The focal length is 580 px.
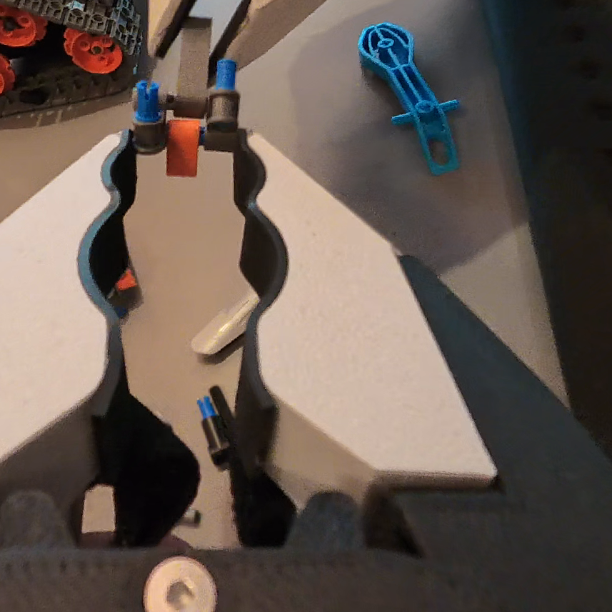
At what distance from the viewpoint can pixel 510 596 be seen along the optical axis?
2.51 inches

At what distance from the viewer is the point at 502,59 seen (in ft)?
0.866

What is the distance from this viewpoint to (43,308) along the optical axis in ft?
0.257

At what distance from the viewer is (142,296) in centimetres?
24.8

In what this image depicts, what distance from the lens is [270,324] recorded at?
8.3 cm

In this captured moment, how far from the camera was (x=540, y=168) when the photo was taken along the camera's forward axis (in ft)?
0.761

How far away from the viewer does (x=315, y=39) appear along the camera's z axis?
12.00 inches

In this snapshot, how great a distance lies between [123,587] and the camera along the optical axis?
5.3cm
